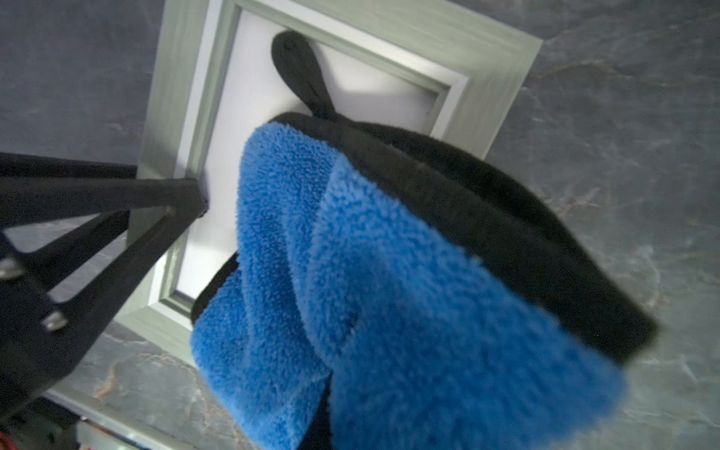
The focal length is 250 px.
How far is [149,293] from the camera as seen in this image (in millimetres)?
137

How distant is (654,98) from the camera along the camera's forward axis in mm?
98

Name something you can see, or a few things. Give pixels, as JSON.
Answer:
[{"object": "plush blue cloth", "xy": [390, 291]}]

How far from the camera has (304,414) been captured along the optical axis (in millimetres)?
77

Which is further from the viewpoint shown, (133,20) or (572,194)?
(133,20)

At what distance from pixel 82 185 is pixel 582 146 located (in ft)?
0.592

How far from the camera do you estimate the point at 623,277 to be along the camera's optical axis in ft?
0.363

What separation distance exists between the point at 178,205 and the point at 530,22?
161mm

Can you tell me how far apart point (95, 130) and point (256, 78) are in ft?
0.391

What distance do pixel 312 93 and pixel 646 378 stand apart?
0.625 feet

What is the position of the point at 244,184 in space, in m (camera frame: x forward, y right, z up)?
(0.087, -0.040, 0.012)

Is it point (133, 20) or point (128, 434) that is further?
point (128, 434)

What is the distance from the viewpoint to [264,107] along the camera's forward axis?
0.364 ft

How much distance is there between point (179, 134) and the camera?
112 millimetres

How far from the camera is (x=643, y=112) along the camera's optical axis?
0.325ft

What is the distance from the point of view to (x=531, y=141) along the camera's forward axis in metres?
0.108

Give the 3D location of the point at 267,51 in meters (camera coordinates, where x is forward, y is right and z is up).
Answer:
(0.105, -0.038, 0.067)

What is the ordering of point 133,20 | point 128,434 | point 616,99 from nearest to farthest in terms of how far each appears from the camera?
point 616,99 < point 133,20 < point 128,434
